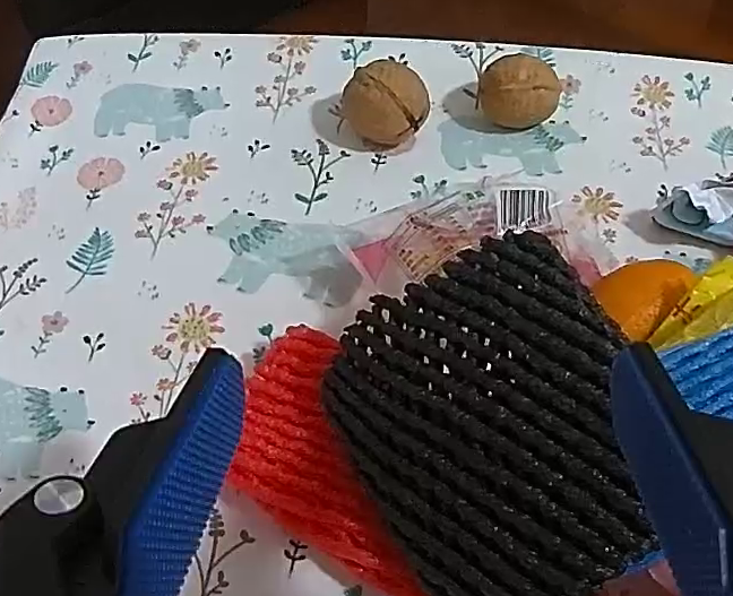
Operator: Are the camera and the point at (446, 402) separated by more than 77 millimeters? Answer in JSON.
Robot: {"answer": true}
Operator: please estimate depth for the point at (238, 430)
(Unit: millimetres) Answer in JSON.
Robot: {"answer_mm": 120}
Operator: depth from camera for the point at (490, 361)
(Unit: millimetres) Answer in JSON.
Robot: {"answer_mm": 175}
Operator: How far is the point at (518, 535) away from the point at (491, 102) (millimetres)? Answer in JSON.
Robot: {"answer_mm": 201}
